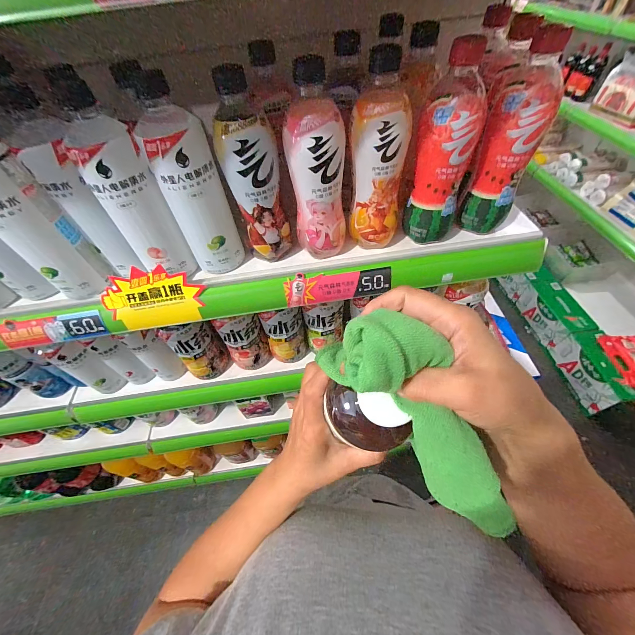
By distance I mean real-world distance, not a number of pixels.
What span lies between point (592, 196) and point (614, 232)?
0.23 meters

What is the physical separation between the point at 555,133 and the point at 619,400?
1.89 meters

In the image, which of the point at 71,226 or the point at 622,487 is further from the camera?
the point at 622,487

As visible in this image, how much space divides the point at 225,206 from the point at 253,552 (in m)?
0.38

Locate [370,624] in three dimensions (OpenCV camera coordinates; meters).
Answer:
(0.035, 0.201, 0.188)

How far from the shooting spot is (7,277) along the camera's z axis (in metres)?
0.38

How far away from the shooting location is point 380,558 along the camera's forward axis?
0.770ft

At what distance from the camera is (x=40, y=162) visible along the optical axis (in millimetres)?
300

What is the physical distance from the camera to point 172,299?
395 mm

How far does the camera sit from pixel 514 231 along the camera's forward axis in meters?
0.42

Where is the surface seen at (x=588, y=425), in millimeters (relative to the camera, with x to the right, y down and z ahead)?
(1310, 523, 1381)

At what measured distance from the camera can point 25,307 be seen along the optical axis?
0.42m

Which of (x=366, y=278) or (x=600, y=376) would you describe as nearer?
(x=366, y=278)

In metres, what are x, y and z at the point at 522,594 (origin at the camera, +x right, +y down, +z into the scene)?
(0.146, 0.197, 0.204)

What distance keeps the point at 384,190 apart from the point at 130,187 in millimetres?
283

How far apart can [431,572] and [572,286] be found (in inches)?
91.06

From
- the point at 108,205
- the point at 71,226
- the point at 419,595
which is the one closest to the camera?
the point at 419,595

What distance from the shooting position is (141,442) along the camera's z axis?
3.038ft

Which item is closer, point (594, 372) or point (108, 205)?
point (108, 205)

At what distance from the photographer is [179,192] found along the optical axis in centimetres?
31.4

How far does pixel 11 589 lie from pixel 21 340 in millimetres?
1800

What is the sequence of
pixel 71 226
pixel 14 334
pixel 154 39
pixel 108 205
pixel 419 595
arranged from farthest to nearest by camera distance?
pixel 14 334
pixel 71 226
pixel 108 205
pixel 154 39
pixel 419 595

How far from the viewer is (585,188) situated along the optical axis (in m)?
1.57
